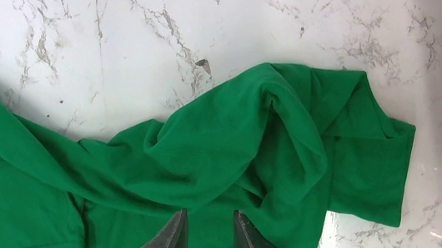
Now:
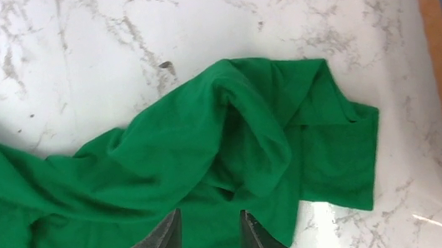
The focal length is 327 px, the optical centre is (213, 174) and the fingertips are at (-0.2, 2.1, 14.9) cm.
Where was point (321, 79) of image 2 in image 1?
[360, 91]
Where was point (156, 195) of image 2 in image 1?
[188, 193]
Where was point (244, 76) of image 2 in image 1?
[287, 82]
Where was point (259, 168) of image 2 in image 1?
[292, 176]
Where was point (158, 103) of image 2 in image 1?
[196, 102]
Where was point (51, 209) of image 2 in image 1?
[80, 192]
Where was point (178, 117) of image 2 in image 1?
[216, 118]
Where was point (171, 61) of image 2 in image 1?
[207, 59]
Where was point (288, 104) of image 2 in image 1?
[327, 114]
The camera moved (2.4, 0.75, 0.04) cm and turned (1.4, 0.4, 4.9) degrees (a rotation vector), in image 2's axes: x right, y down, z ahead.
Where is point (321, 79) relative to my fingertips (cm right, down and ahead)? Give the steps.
Same point in image 1: (360, 91)
Lens distortion: small
Without the rotation = (360, 91) rotated by (-1.4, -0.4, -4.9) degrees = (349, 88)
Disparity in x = 349 - 321 = 28 px
Pixels from centre = 349 - 213 = 136 px
Depth = (focal length * move right - pixels from centre * move ahead) / disparity = (327 * 2.4 - 136 * 0.04) / 28 = (784.8 - 5.44) / 28 = 779.36 / 28 = 27.8 cm
Right of the camera = (x - centre x) * depth / focal length = (321 - 213) * 27.8 / 327 = 9.2 cm
Down from the camera = (y - centre y) * depth / focal length = (79 - 174) * 27.8 / 327 = -8.1 cm
Offset = (right, down, depth) - fingertips = (9.2, -8.1, 27.8) - (-0.2, 2.1, 14.9) = (9.4, -10.2, 12.9) cm
Would the fingertips close on that exact spot? no
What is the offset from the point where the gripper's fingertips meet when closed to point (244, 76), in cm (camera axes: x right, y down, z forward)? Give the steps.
Same point in image 1: (287, 82)
Lens distortion: small
Without the rotation = (287, 82) rotated by (-1.4, -0.4, -4.9) degrees = (276, 85)
Disparity in x = 276 - 244 = 32 px
Pixels from centre = 276 - 213 = 63 px
Depth = (focal length * move right - pixels from centre * move ahead) / disparity = (327 * 2.4 - 63 * 0.04) / 32 = (784.8 - 2.52) / 32 = 782.28 / 32 = 24.4 cm
Right of the camera = (x - centre x) * depth / focal length = (244 - 213) * 24.4 / 327 = 2.3 cm
Down from the camera = (y - centre y) * depth / focal length = (76 - 174) * 24.4 / 327 = -7.3 cm
Offset = (right, down, depth) - fingertips = (2.3, -7.3, 24.4) - (-0.2, 2.1, 14.9) = (2.5, -9.4, 9.5) cm
Would the fingertips close on that exact spot? no
